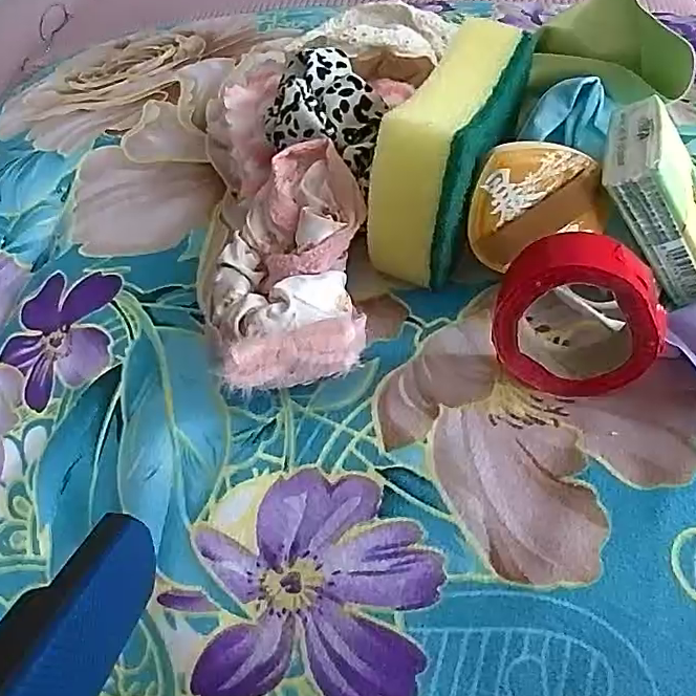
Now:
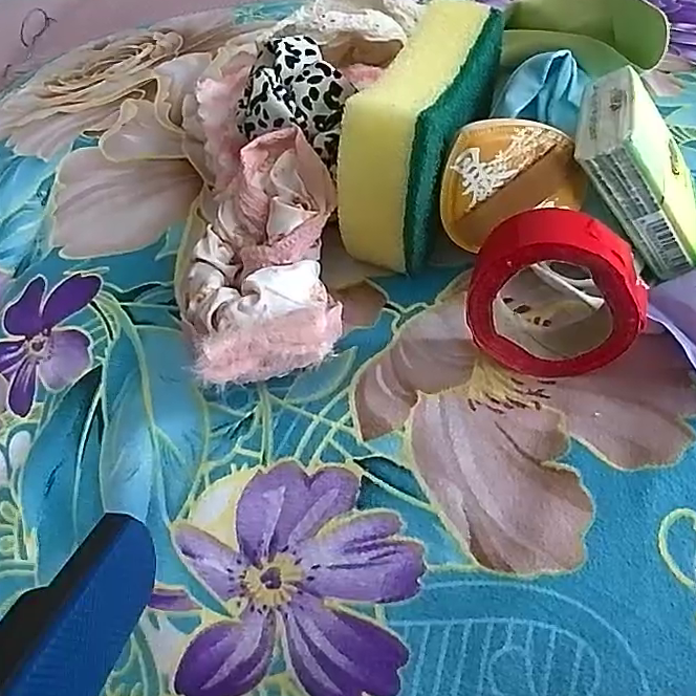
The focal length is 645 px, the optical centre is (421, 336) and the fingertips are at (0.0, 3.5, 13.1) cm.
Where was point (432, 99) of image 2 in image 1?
[466, 118]
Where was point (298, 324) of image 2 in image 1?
[326, 333]
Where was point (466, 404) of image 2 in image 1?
[487, 418]
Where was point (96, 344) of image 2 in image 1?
[116, 343]
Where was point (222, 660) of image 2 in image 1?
[240, 662]
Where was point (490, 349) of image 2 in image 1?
[511, 366]
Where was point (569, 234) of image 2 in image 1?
[597, 257]
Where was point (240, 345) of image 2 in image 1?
[268, 352]
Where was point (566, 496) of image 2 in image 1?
[583, 511]
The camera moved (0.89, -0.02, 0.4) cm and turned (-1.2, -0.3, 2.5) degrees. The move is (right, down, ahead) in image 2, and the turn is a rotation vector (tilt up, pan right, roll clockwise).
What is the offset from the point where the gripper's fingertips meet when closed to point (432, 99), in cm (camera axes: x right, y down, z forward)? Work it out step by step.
Same point in image 1: (466, 118)
Lens distortion: small
Corrected for the turn = (466, 118) rotated by (1.2, 0.3, -2.5) degrees = (460, 101)
Parallax in x = 460 - 432 = 28 px
Pixels from centre = 460 - 421 = 39 px
Depth = (focal length × move right - pixels from centre × move ahead) / parallax = (645 × 0.89 - 39 × 0.4) / 28 = (574.05 - 15.6) / 28 = 558.45 / 28 = 19.9 cm
Right of the camera ≈ 0.3 cm
Down from the camera ≈ -7.7 cm
From the fingertips = (right, down, depth) - fingertips = (0.3, -7.7, 19.9) - (0.0, 3.5, 13.1) = (0.3, -11.2, 6.8) cm
Between the fingers? no
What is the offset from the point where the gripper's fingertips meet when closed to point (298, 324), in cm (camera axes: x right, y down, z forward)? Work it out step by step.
Same point in image 1: (326, 333)
Lens distortion: small
Corrected for the turn = (326, 333) rotated by (1.2, 0.3, -2.5) degrees = (329, 324)
Parallax in x = 329 - 298 = 31 px
Pixels from centre = 329 - 421 = -92 px
Depth = (focal length × move right - pixels from centre × move ahead) / parallax = (645 × 0.89 - (-92) × 0.4) / 31 = (574.05 - (-36.8)) / 31 = 610.85 / 31 = 19.7 cm
Right of the camera = (x - centre x) × depth / focal length = (298 - 421) × 19.7 / 645 = -3.8 cm
Down from the camera = (y - centre y) × depth / focal length = (324 - 336) × 19.7 / 645 = -0.4 cm
From the fingertips = (right, down, depth) - fingertips = (-3.8, -0.4, 19.7) - (0.0, 3.5, 13.1) = (-3.8, -3.9, 6.6) cm
Between the fingers? no
